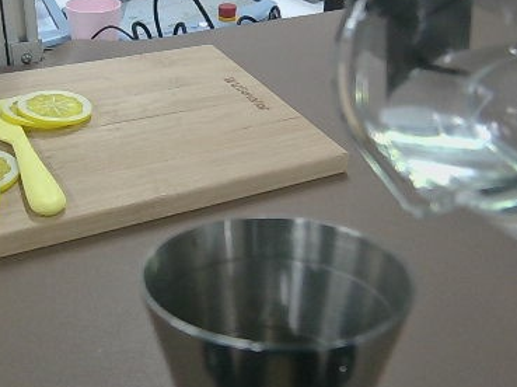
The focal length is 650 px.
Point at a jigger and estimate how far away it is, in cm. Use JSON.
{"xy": [276, 313], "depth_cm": 13.1}
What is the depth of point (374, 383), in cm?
11.0
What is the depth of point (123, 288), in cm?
37.0
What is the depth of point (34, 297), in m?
0.36
